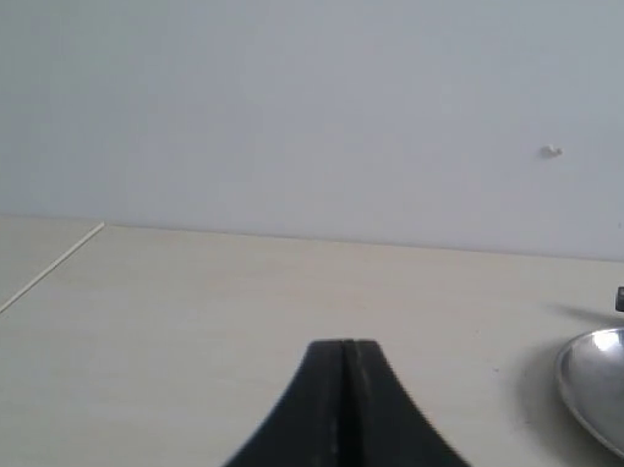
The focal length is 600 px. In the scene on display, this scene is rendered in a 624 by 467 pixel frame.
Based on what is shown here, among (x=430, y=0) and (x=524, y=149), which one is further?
(x=524, y=149)

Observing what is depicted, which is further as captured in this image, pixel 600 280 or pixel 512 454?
pixel 600 280

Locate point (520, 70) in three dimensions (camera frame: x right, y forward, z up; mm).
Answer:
(210, 597, 164)

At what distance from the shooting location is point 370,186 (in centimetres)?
67.5

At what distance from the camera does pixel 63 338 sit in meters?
0.519

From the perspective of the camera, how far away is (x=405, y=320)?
54.8 centimetres

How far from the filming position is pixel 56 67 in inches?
26.16

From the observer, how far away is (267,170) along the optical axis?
26.93 inches

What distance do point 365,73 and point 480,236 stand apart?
0.227m

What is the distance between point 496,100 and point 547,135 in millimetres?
67

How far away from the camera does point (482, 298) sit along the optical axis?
587 millimetres

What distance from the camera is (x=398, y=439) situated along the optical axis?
3.17 inches

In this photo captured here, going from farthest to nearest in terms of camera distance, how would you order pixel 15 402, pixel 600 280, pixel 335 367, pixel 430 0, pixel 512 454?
pixel 600 280, pixel 430 0, pixel 15 402, pixel 512 454, pixel 335 367

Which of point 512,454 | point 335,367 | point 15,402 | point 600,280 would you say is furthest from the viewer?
point 600,280

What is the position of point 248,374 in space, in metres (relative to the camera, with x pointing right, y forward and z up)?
(-0.049, 0.474, -0.110)

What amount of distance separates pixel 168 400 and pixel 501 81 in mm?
434

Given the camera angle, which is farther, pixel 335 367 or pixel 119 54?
pixel 119 54

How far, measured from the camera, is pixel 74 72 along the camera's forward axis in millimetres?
665

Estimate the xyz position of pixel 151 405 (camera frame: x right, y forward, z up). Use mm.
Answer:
(-114, 440, -122)

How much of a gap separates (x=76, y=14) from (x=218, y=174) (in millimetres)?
216

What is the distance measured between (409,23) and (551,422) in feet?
1.270

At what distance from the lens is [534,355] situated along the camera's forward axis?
19.72 inches

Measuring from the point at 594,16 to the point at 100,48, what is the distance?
0.498 meters
